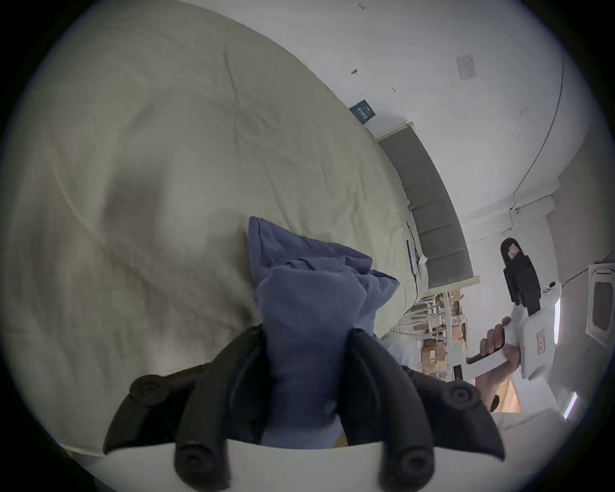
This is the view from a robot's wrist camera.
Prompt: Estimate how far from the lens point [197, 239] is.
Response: approximately 4.6 inches

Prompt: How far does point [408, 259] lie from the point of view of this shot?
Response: approximately 27.7 inches

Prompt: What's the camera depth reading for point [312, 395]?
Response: approximately 2.9 inches

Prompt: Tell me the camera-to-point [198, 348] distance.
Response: approximately 3.7 inches

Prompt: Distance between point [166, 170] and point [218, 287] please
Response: approximately 3.9 inches

